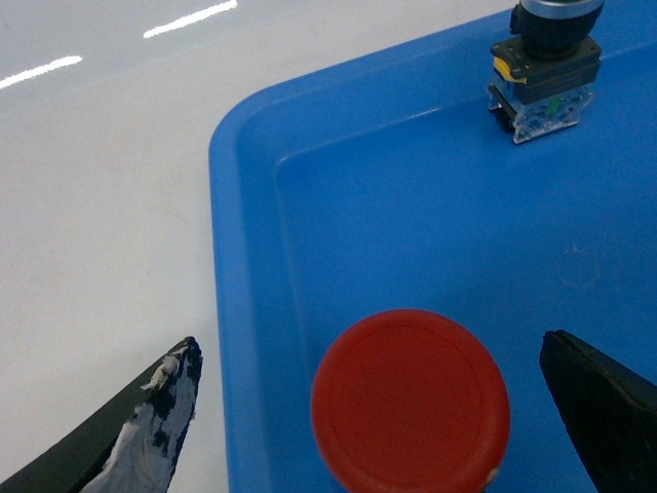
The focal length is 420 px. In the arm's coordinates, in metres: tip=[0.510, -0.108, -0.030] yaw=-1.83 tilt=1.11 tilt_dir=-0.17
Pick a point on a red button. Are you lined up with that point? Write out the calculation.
Red button: at (411, 404)
Where the gripper would land if it went straight down: (373, 351)
Offset right in the image ≈ 0.007 m
Offset up in the image ≈ -0.016 m
Image right, in the arm's axes = (cos(yaw), sin(yaw)) = (cos(-1.83), sin(-1.83)) = (-0.256, -0.967)
Image up, in the arm's axes = (-sin(yaw), cos(yaw)) = (0.967, -0.256)
Move = offset right · image right + offset up · image up = 0.007 · (-0.256, -0.967) + (-0.016) · (0.967, -0.256) = (-0.017, -0.003) m
Target = tip + move = (0.510, -0.108) + (-0.017, -0.003) = (0.493, -0.111) m
Length of the move = √((-0.017)² + (-0.003)²) = 0.017 m
Lined up (within 0.02 m)? 0.017 < 0.02, so yes
